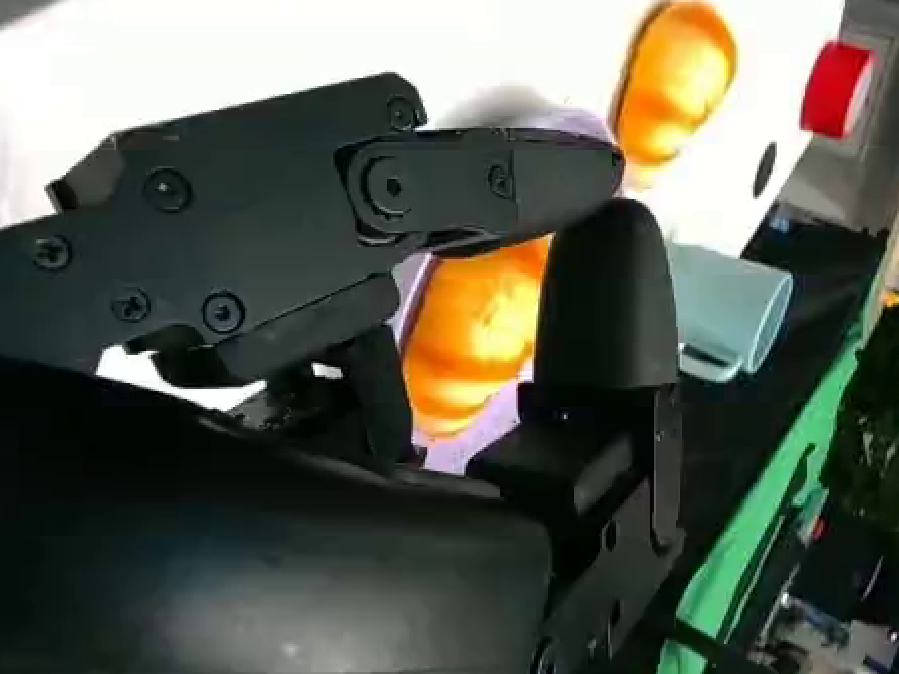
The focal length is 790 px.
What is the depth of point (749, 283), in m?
0.55
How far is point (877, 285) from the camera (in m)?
1.24
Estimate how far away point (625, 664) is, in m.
0.88
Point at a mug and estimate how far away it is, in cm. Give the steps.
Position in the image: (731, 301)
Edges: (698, 376), (733, 256)
Span in the image = √((733 - 698)² + (376 - 256)²) = 125 px
Physical span ≈ 9.1 cm
Depth = focal length · physical span / span in the image = 790 · 9.1 / 125 = 57.5 cm
